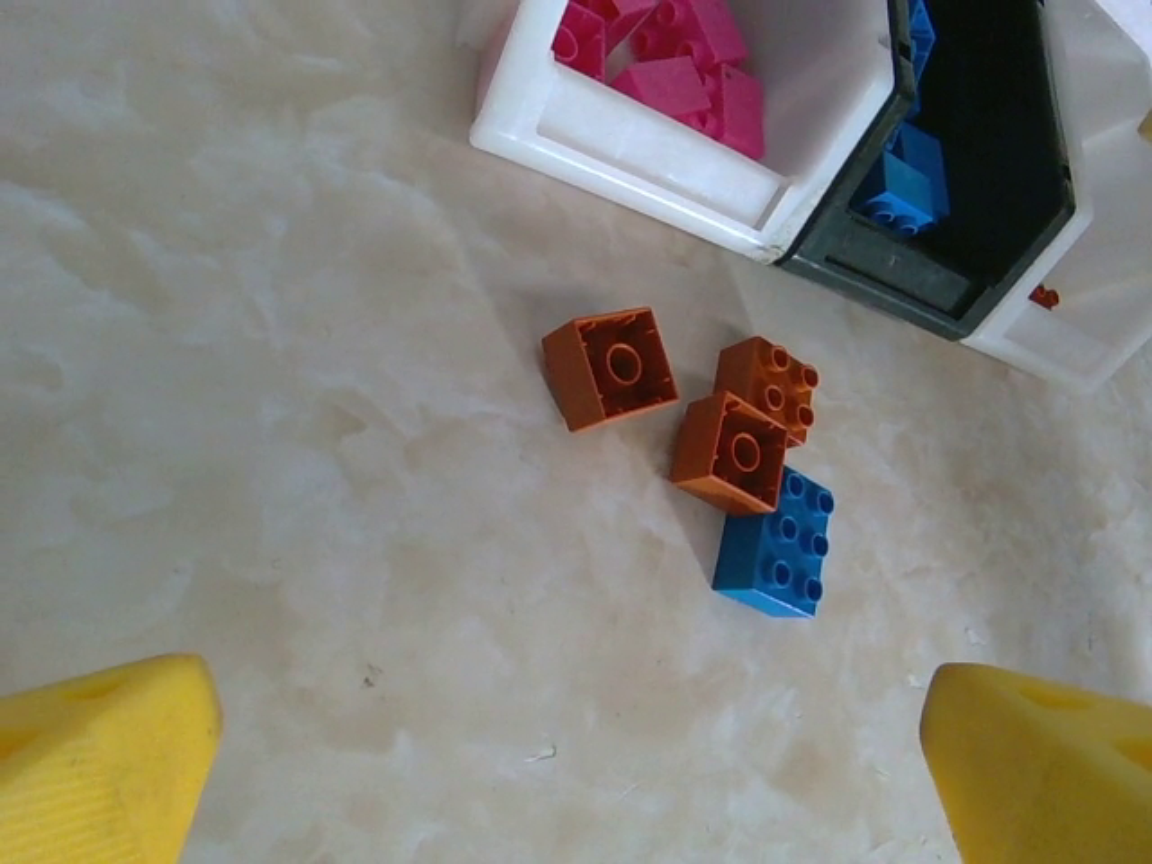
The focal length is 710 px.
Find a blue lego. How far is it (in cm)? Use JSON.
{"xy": [774, 553], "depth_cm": 24.0}
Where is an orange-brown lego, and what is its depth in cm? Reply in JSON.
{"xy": [605, 360], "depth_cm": 21.3}
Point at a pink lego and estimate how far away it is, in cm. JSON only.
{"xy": [686, 27], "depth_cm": 25.4}
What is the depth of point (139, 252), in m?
0.171
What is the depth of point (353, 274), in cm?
20.0
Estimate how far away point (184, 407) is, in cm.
17.0
